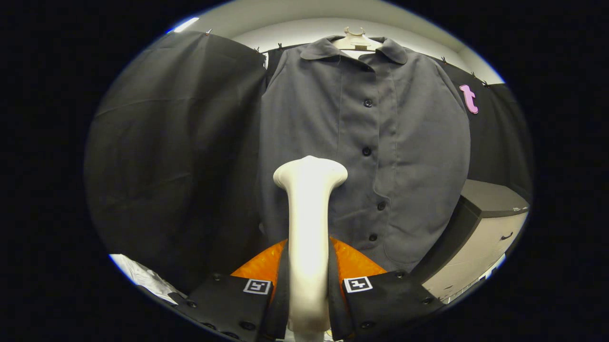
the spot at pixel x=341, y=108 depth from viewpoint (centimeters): 25.5
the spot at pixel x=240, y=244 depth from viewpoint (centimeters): 89.3
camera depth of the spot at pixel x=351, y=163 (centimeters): 26.1
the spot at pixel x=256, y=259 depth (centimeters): 9.7
